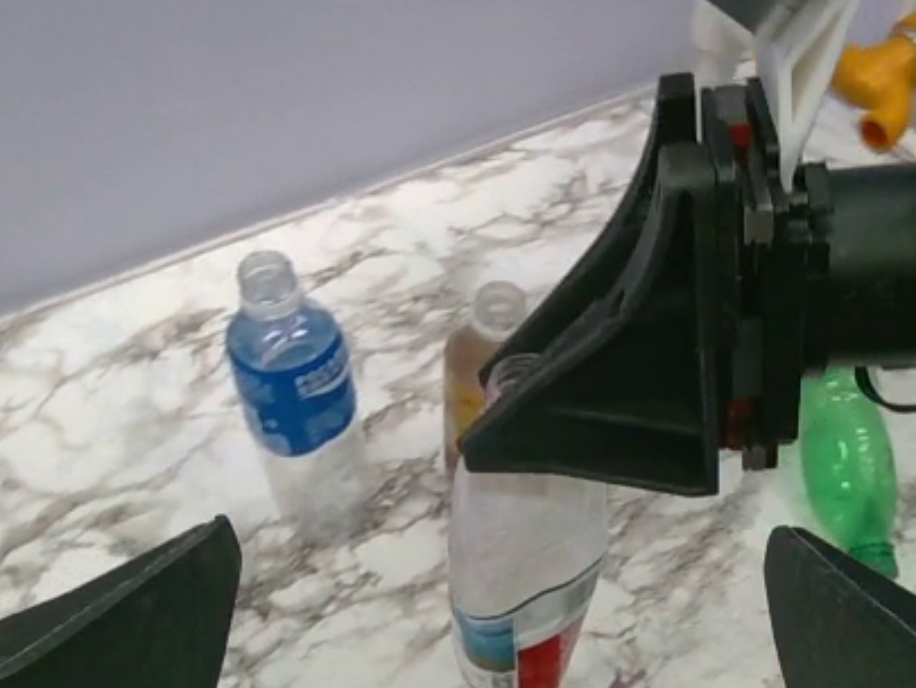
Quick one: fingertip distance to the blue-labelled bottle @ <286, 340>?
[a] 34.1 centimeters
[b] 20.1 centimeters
[a]
